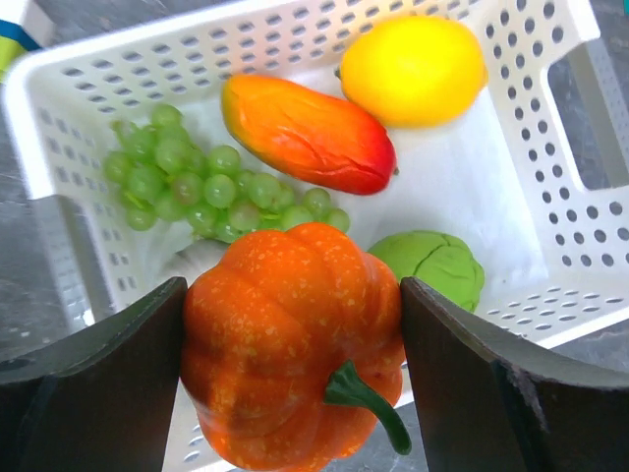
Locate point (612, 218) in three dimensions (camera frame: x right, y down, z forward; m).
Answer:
(0.168, -0.010, 0.243)

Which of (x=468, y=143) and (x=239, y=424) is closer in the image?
(x=239, y=424)

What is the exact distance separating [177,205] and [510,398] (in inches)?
8.03

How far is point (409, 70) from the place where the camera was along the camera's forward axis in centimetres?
24.2

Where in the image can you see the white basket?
(613,237)

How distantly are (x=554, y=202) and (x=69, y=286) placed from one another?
0.938 ft

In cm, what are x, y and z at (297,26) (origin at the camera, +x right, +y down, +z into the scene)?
(-0.9, -11.3, 22.8)

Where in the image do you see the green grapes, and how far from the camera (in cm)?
(191, 188), 23.1 cm

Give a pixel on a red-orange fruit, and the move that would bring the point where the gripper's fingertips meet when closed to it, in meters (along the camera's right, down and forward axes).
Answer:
(308, 133), offset (0.003, -0.075, 0.089)

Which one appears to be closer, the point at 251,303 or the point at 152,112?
the point at 251,303

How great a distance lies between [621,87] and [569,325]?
213 mm

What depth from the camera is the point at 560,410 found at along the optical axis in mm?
58

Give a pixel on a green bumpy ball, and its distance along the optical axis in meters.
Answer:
(429,266), 0.230 meters

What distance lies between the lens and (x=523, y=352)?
0.08 metres

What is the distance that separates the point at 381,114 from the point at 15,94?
19.0 centimetres

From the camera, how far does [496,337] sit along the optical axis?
94 millimetres

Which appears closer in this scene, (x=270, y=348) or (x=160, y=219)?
(x=270, y=348)

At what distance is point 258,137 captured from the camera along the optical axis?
0.24 m

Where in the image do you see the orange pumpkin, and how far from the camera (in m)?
[288,335], 0.108 m

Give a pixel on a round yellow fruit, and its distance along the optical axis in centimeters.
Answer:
[414,69], 24.2 centimeters

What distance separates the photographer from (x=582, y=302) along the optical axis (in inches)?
9.76

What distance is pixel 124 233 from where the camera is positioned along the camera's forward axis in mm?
258

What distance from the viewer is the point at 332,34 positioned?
24.9 centimetres
